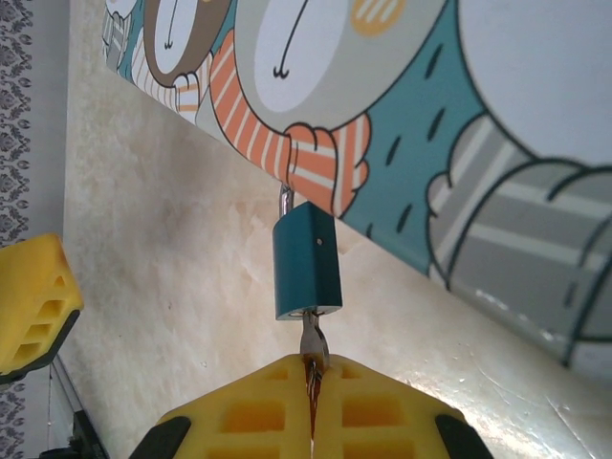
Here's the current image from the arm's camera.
Query: What's the depth of the padlock seen at [306, 263] in this frame in cm?
Result: 8.2
Query: Give me the depth of point [450, 390]. [cm]
Result: 11.4
Query: the depth at the key seen at [314, 337] in cm?
Result: 8.7
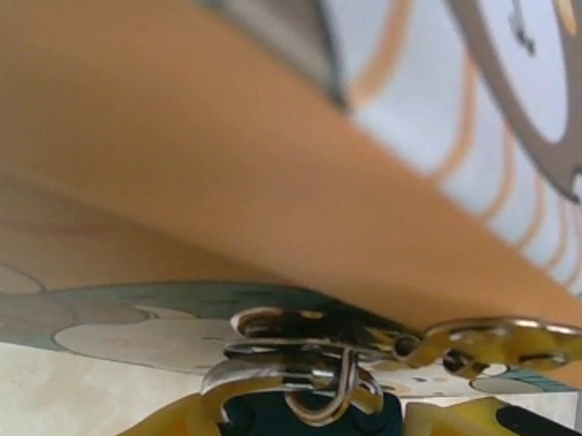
Query: What's the depth of the padlock seen at [274, 425] in this frame in cm?
Result: 8.4
Query: Give me the depth of point [359, 338]. [cm]
Result: 7.6
Query: the depth at point [94, 430] in cm?
Result: 15.1
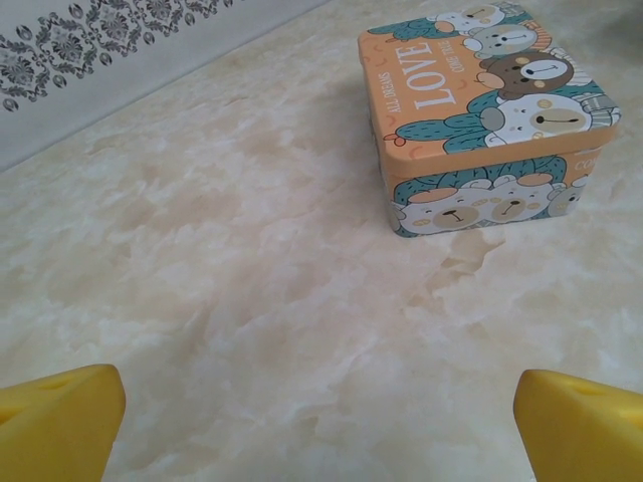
Query: What's the depth of point [203, 102] in this frame in cm?
Result: 45.2
Query: Give me the depth of point [640, 187]. [cm]
Result: 26.6
Query: the depth at the box seen at [483, 110] in cm?
Result: 23.4
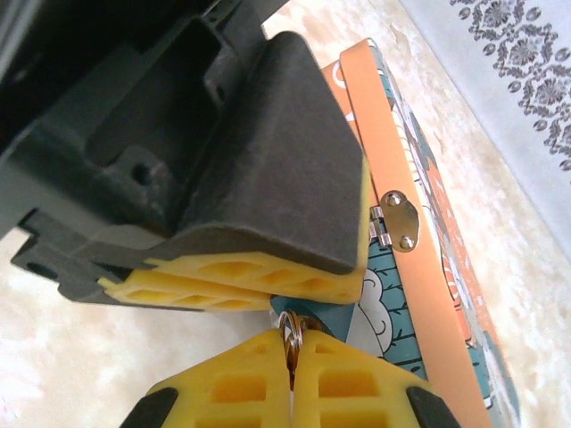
Query: What's the depth of point [570, 185] in this frame in cm?
Result: 44.3
Query: Give me the depth of the hinged metal plate seen at [397, 218]. [cm]
Result: 12.1
Query: the depth at the brassy key seen at [292, 362] in cm?
Result: 7.5
